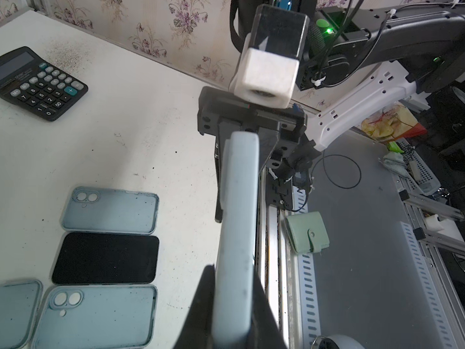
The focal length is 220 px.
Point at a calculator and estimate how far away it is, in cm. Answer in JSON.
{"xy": [20, 76], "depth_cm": 45.4}
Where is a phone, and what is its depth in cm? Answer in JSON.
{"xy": [98, 258], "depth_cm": 35.5}
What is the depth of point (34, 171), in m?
0.395
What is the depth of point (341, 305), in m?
0.462
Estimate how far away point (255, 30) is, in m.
0.121
